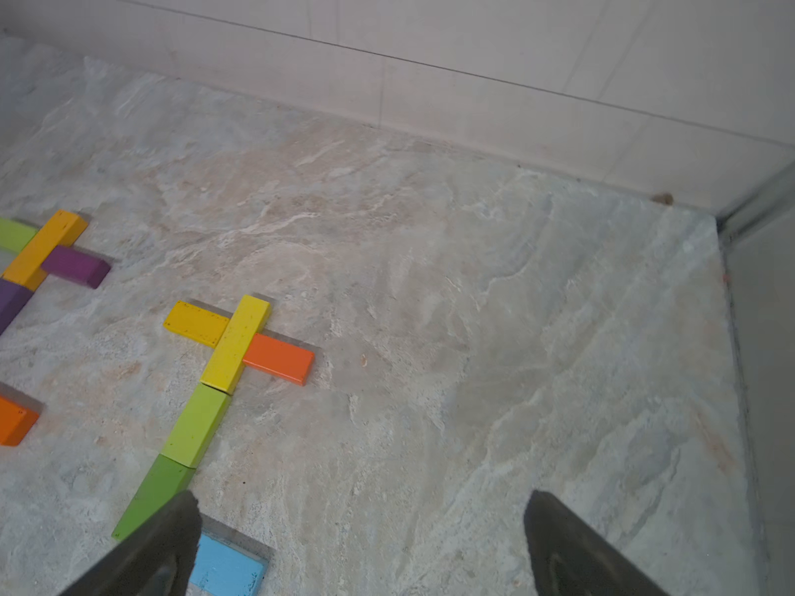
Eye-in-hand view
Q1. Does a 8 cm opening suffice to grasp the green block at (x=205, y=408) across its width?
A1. yes

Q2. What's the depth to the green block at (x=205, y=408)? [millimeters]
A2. Looks like 296 mm.

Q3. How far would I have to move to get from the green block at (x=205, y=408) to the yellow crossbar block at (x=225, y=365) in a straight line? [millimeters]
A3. Around 39 mm, point to point.

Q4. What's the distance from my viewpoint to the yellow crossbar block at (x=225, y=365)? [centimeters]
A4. It's about 31.4 cm away.

